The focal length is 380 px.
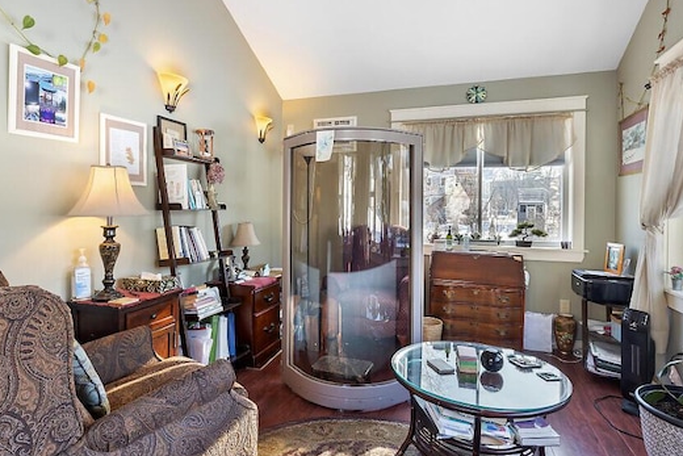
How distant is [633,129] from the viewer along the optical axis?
3075 mm

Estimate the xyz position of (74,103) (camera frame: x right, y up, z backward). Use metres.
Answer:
(-1.54, 0.72, -2.18)

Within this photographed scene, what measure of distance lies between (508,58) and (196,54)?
2802 mm

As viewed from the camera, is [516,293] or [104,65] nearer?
[104,65]

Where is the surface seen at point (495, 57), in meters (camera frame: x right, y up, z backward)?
(1.44, 1.60, -3.53)

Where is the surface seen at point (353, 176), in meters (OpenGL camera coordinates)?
(0.08, 0.34, -2.53)

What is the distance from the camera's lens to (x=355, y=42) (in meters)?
3.62

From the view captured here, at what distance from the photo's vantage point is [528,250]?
12.2 ft

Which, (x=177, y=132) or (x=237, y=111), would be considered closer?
(x=177, y=132)

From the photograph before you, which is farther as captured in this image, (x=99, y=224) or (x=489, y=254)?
(x=489, y=254)

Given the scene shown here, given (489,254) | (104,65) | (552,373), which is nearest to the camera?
(552,373)

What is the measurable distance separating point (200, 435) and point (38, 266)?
1428 mm

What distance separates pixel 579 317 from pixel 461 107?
2.31 metres

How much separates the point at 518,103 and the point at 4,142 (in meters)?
3.94

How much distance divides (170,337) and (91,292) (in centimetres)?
52

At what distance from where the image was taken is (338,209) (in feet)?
8.59

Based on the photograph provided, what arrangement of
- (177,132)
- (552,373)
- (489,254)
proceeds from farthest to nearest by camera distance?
1. (489,254)
2. (177,132)
3. (552,373)

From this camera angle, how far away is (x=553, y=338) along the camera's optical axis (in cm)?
353

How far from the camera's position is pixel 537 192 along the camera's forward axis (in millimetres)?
3798

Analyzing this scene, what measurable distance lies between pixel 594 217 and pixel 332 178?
2.62m

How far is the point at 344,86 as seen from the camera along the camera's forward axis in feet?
13.7

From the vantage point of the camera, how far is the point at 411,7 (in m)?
3.21

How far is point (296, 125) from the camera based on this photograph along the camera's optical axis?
14.8 ft
